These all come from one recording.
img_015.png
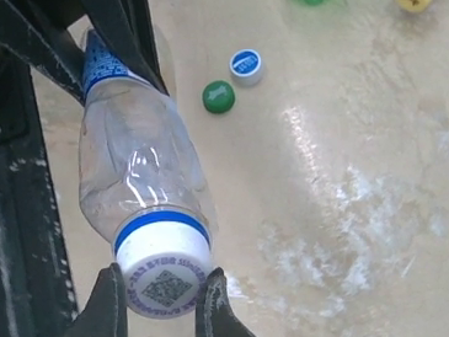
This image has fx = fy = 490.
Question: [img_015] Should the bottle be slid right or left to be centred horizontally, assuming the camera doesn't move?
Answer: Right

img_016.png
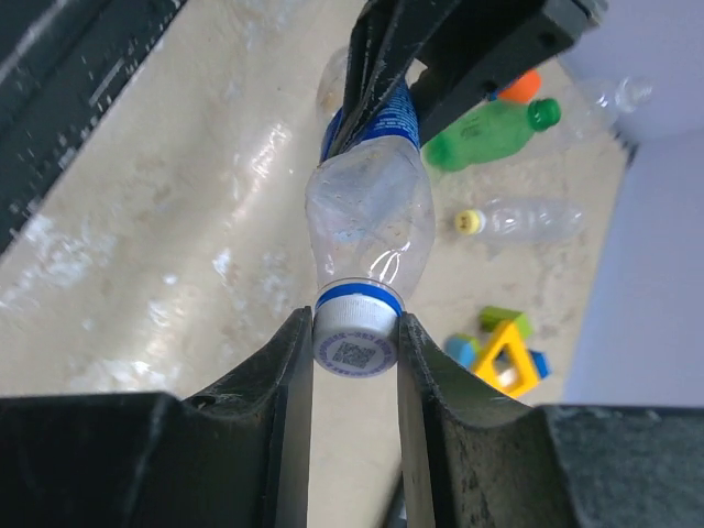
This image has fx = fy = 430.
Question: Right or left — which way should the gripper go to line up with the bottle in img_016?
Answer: Right

